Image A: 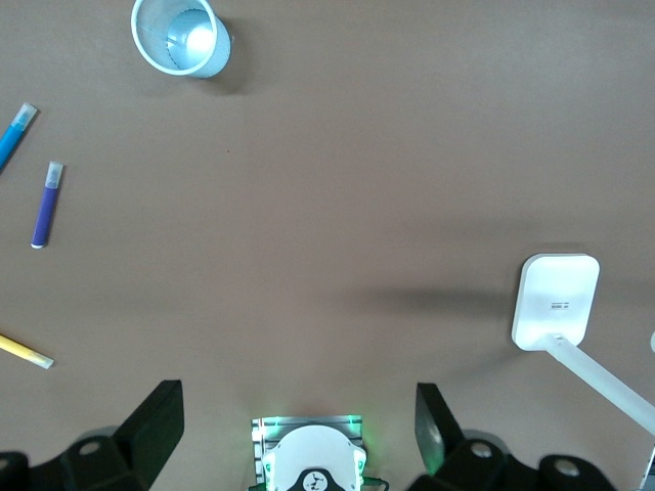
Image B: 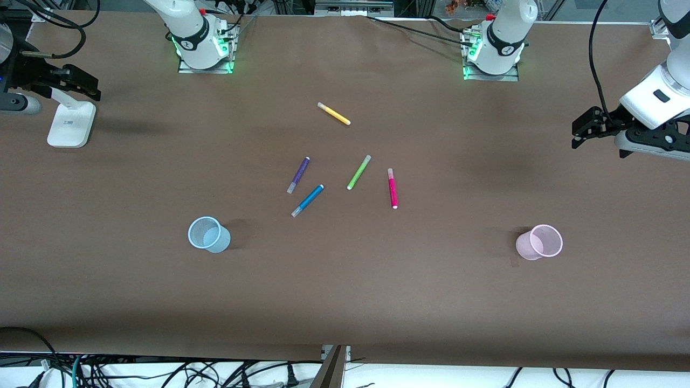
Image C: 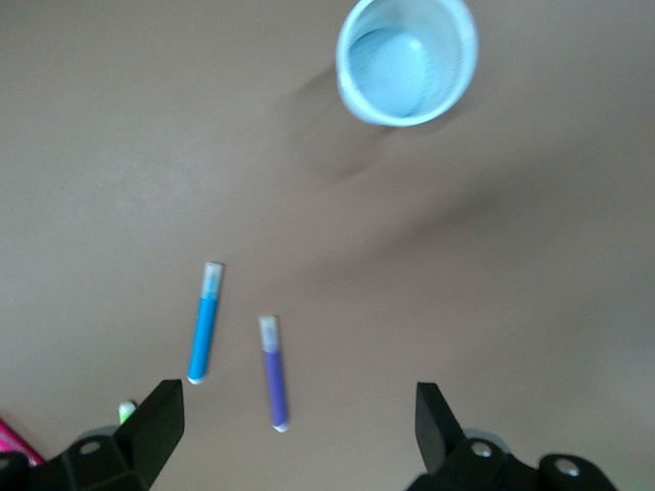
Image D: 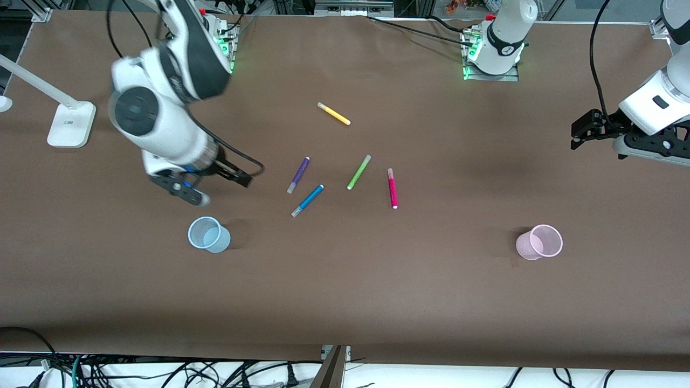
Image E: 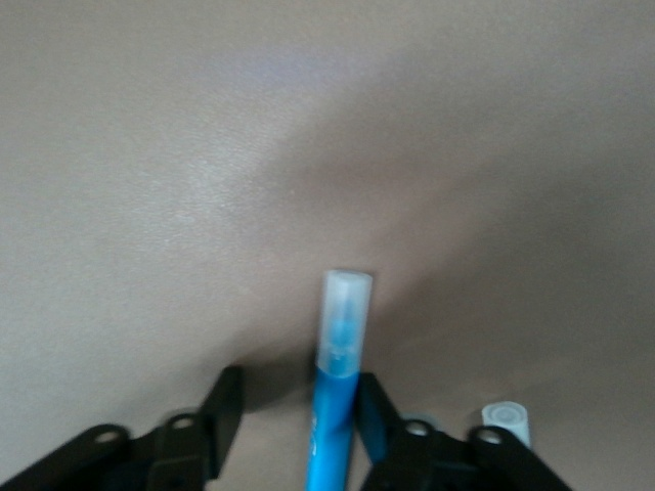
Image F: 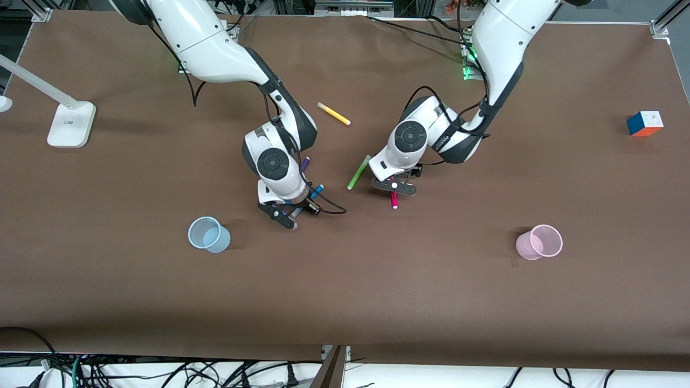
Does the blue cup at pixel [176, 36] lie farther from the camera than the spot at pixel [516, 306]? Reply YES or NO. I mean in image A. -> NO.
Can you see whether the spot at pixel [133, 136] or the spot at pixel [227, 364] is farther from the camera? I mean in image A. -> The spot at pixel [227, 364].
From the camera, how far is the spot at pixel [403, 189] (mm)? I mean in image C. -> Approx. 382 millimetres.
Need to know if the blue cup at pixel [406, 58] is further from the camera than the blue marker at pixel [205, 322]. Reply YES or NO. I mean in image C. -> NO.
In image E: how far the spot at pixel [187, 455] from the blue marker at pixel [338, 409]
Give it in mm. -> Approx. 61 millimetres.
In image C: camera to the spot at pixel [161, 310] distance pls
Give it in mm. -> Approx. 410 millimetres.
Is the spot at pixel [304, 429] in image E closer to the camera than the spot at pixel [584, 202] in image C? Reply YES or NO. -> YES.
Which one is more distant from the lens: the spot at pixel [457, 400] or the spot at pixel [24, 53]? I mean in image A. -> The spot at pixel [457, 400].
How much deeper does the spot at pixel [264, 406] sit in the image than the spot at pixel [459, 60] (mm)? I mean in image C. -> Approx. 164 millimetres.
